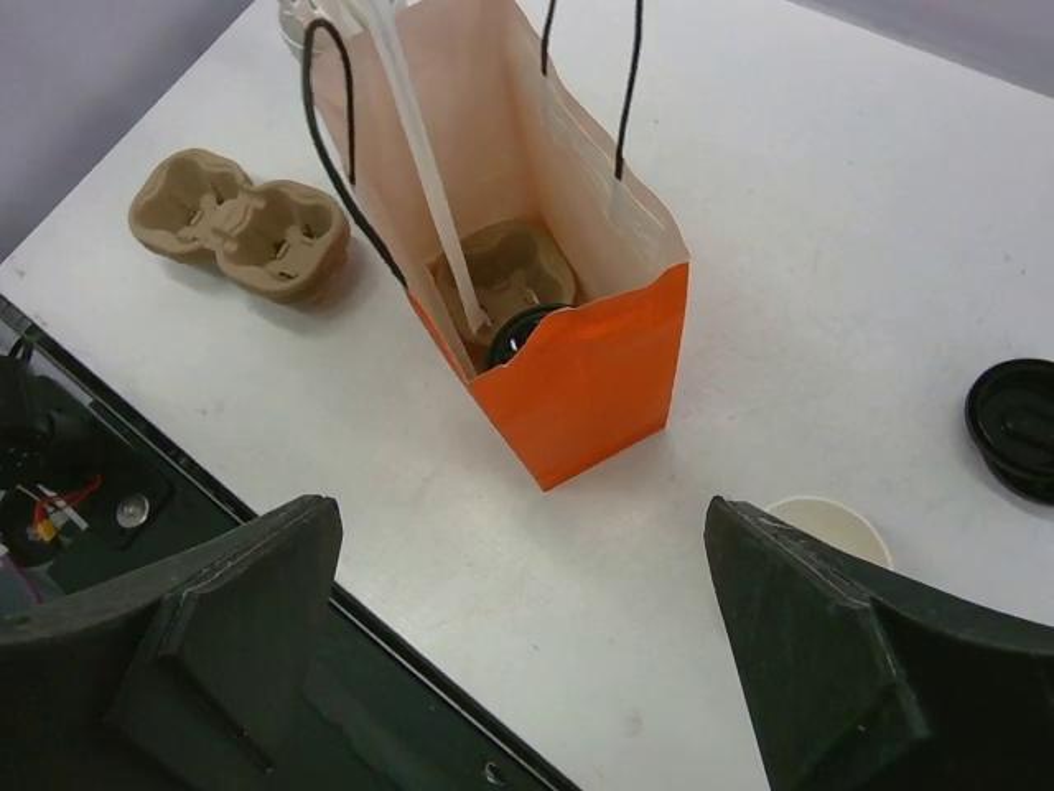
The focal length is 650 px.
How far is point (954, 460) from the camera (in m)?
0.481
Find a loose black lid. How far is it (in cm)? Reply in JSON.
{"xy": [1013, 425], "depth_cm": 46.1}
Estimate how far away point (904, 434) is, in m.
0.492
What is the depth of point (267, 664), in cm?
10.5
